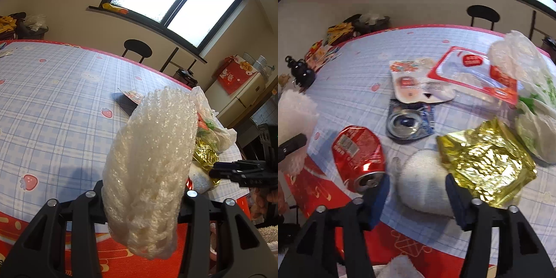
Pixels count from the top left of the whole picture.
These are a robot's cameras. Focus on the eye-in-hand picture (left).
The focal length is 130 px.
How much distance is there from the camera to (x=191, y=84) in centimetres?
125.8

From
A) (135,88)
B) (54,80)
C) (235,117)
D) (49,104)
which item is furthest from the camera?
(235,117)

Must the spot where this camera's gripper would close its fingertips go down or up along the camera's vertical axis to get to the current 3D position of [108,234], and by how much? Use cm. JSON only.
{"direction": "down", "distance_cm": 10.1}

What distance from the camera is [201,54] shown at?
1400 millimetres

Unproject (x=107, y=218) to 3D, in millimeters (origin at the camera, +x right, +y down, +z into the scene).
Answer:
(-19, 49, 68)

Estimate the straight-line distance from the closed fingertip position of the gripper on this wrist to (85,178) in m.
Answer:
0.101

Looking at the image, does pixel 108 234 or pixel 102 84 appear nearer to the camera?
pixel 108 234

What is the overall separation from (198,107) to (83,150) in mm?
326

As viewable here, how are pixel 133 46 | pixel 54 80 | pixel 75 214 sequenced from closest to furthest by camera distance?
pixel 75 214 < pixel 54 80 < pixel 133 46

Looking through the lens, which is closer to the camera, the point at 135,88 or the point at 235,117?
the point at 135,88

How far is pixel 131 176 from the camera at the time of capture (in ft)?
0.238

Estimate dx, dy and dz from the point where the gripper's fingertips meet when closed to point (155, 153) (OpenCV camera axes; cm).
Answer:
(0.7, -2.5, -5.9)

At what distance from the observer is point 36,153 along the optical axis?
161mm

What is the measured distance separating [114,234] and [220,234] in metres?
0.067

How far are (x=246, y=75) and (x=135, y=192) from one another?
1912mm

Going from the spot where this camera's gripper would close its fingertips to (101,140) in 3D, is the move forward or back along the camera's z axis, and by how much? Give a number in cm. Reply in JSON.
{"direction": "forward", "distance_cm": 10.4}

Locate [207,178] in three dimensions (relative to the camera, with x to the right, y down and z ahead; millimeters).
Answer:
(163, 94, 275)

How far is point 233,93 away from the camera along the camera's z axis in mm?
1318

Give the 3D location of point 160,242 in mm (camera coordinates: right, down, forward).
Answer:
(13, 61, 60)

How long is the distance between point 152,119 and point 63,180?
0.162 metres

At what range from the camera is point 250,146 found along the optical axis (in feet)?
8.070

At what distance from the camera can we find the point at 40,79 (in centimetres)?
24.1

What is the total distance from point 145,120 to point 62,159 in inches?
6.48

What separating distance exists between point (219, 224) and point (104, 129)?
0.785ft

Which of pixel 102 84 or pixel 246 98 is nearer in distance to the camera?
pixel 102 84

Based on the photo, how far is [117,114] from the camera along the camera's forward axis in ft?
0.966

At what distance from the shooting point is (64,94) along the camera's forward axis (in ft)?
0.829
